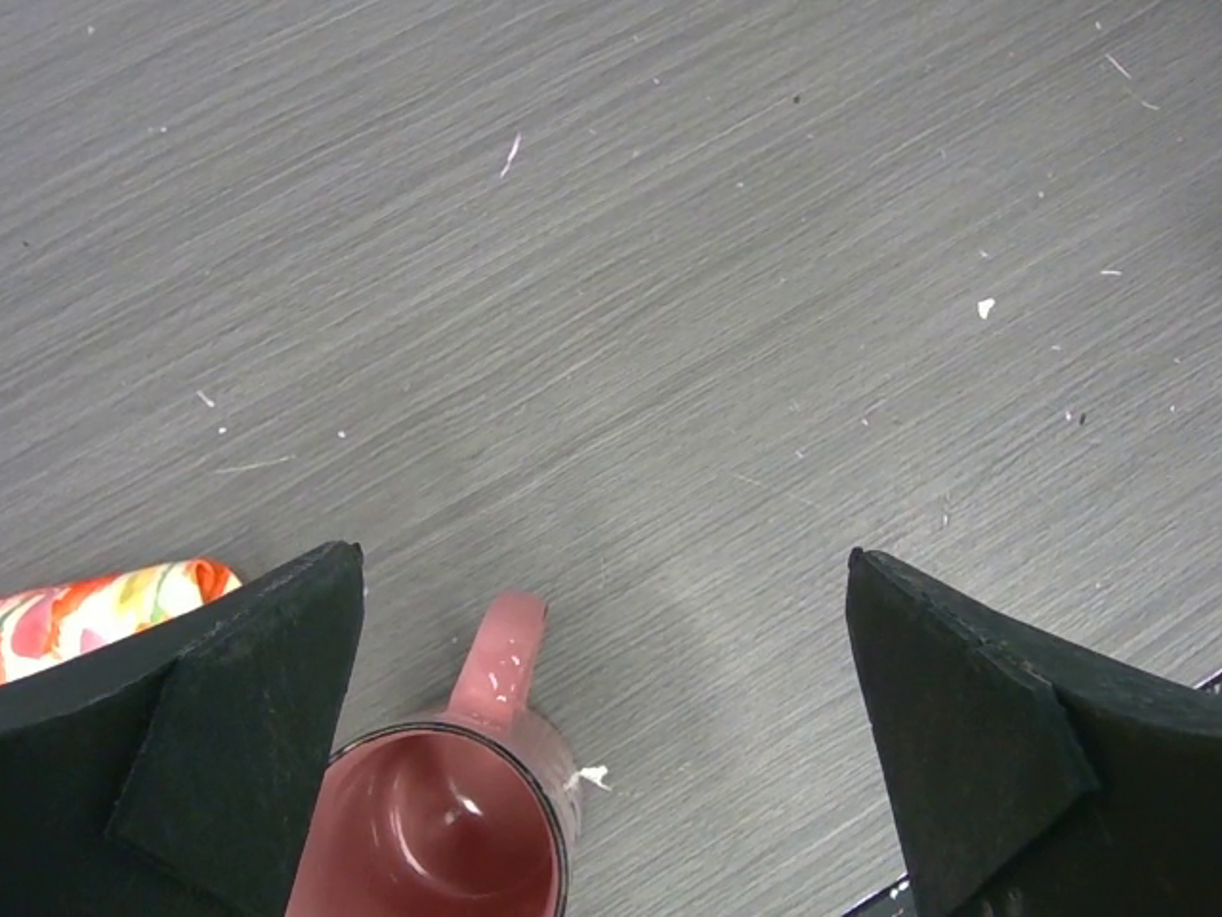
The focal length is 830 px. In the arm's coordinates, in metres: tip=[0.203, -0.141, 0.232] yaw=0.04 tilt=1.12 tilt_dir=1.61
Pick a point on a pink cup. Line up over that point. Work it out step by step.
Pink cup: pixel (445, 812)
Going straight down, the gripper lands at: (609, 627)
Offset right in the image ≈ -0.066 m
Offset up in the image ≈ -0.076 m
Image right, in the arm's axes = (cos(yaw), sin(yaw)) = (cos(0.04), sin(0.04)) = (0.999, 0.040)
Image up, in the arm's axes = (-sin(yaw), cos(yaw)) = (-0.040, 0.999)
Move = offset right × image right + offset up × image up = -0.066 × (0.999, 0.040) + (-0.076) × (-0.040, 0.999) = (-0.063, -0.079) m
Goal = tip + move = (0.203, -0.141) + (-0.063, -0.079) = (0.140, -0.220) m
Length of the move = √((-0.063)² + (-0.079)²) = 0.101 m
Lined up to begin with (within 0.02 m)? 0.101 ≥ 0.02, so no
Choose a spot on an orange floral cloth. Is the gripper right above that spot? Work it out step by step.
Orange floral cloth: pixel (18, 635)
Going straight down, the gripper lands at: (609, 627)
Offset right in the image ≈ -0.228 m
Offset up in the image ≈ -0.007 m
Image right, in the arm's axes = (cos(yaw), sin(yaw)) = (cos(0.04), sin(0.04)) = (0.999, 0.040)
Image up, in the arm's axes = (-sin(yaw), cos(yaw)) = (-0.040, 0.999)
Move = offset right × image right + offset up × image up = -0.228 × (0.999, 0.040) + (-0.007) × (-0.040, 0.999) = (-0.227, -0.016) m
Goal = tip + move = (0.203, -0.141) + (-0.227, -0.016) = (-0.024, -0.157) m
Length of the move = √((-0.227)² + (-0.016)²) = 0.228 m
Lined up (within 0.02 m)? 0.228 ≥ 0.02, so no
